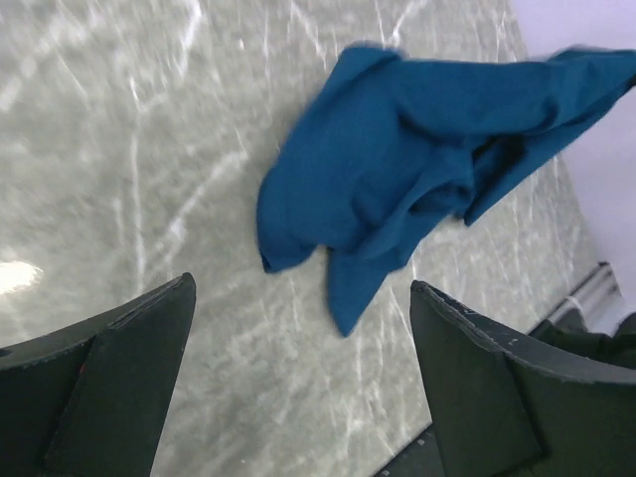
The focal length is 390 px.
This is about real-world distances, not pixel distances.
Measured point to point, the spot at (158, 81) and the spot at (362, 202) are 20 centimeters apart.
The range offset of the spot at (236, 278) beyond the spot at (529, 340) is 22 centimeters.
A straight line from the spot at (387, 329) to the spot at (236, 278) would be 17 centimeters long.
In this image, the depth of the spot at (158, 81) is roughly 31 centimeters.
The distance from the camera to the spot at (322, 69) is 41 centimeters.
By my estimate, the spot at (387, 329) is 39 centimeters from the camera.
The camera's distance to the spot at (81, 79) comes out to 27 centimeters.
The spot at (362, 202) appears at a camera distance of 38 centimeters.
